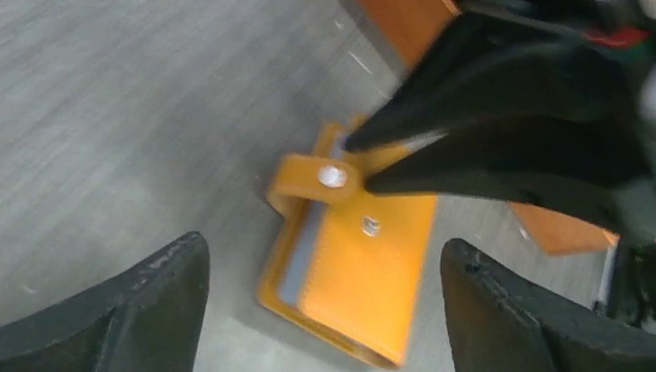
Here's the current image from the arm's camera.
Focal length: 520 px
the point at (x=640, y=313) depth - 16.7 inches
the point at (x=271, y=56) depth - 10.5 inches
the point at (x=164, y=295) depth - 4.3 inches
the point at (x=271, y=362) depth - 8.8 inches
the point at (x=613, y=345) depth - 2.6 inches
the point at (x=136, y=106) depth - 8.4 inches
